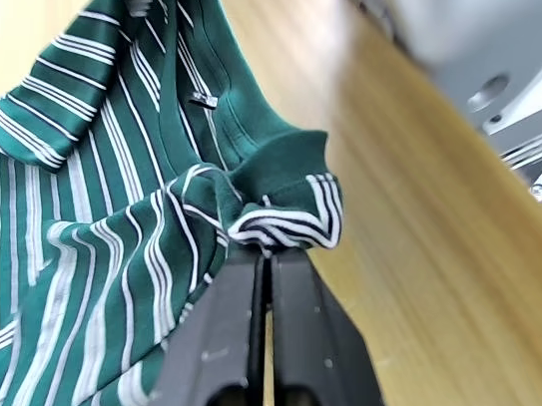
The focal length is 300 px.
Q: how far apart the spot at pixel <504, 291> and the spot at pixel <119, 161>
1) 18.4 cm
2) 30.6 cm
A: 1) 18.4 cm
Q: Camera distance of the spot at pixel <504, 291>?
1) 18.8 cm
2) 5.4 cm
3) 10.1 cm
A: 3) 10.1 cm
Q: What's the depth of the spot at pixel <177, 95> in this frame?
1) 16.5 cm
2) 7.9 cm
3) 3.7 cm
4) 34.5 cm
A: 1) 16.5 cm
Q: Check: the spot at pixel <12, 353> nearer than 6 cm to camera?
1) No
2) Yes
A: 1) No
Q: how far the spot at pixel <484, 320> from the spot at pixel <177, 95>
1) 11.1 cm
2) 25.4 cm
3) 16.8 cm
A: 3) 16.8 cm
